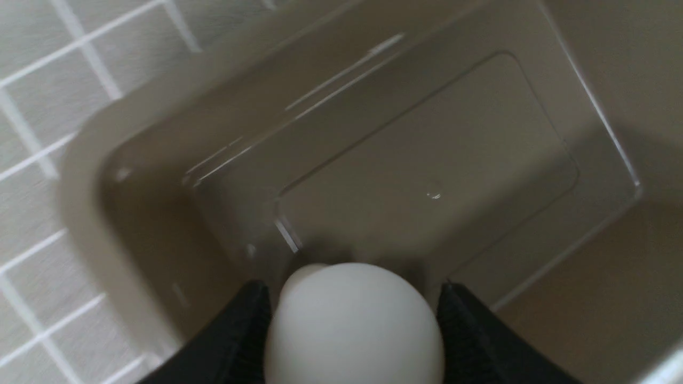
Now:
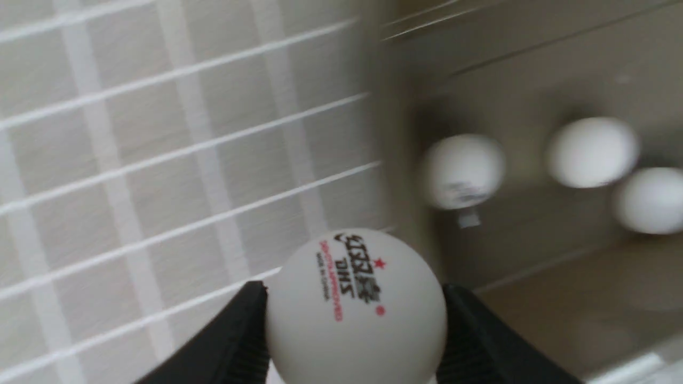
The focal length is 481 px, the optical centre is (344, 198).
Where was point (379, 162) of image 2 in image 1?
hidden
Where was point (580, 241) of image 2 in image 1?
hidden
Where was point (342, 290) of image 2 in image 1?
moved
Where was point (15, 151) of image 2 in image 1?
out of view
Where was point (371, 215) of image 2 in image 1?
hidden
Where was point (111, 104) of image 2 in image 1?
out of view
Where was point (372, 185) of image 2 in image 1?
hidden
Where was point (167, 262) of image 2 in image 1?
out of view
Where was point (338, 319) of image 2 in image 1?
moved
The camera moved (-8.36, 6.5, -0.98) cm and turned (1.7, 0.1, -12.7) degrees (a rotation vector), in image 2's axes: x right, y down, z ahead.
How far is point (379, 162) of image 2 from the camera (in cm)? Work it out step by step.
Same point in image 1: hidden, so can't triangulate
Estimated depth ≈ 27.5 cm
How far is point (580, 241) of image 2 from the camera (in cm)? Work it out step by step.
Same point in image 1: hidden, so can't triangulate
Estimated depth ≈ 29.2 cm
